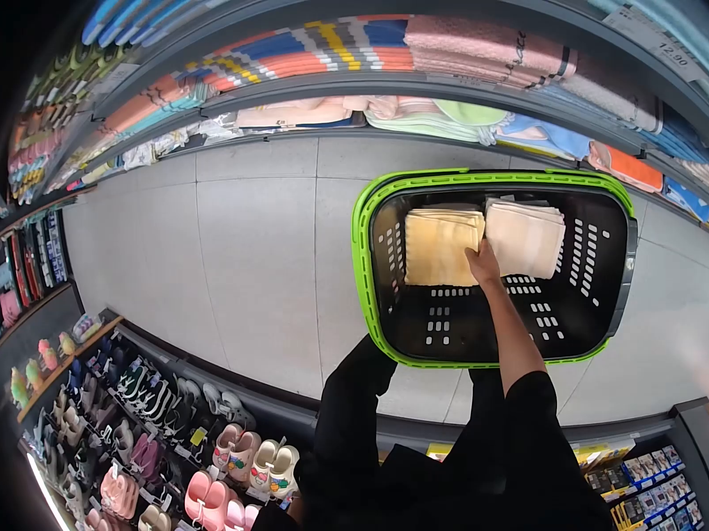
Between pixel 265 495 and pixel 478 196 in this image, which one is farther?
pixel 265 495

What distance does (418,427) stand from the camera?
1164 mm

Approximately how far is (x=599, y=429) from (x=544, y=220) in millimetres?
1231

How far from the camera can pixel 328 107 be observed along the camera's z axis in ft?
1.771

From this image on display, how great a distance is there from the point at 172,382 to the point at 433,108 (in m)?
2.092

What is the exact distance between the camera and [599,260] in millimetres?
378

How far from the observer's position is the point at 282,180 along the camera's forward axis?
2.967 feet

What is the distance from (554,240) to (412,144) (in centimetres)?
48.6

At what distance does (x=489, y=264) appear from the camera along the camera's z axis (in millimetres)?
503

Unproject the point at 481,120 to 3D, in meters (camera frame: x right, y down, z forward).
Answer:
(0.239, -0.297, 0.442)

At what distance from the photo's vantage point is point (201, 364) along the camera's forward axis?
144.6 cm

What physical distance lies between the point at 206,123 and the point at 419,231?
0.795m

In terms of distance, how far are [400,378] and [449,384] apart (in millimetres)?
212

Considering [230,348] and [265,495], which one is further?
[230,348]

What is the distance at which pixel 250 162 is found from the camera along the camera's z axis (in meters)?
0.912

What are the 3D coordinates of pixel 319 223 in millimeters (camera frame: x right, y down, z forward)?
(-123, -143, 922)

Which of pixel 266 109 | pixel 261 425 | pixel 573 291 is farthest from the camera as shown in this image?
pixel 261 425

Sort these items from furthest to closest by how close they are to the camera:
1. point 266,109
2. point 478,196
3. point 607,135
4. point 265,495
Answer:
point 265,495, point 478,196, point 266,109, point 607,135

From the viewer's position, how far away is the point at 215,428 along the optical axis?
1095 mm

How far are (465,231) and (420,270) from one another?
0.459 ft

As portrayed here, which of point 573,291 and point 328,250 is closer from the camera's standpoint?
point 573,291

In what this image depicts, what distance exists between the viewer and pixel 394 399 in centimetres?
112.1

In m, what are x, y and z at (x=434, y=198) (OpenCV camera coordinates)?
(0.231, -0.201, 0.759)
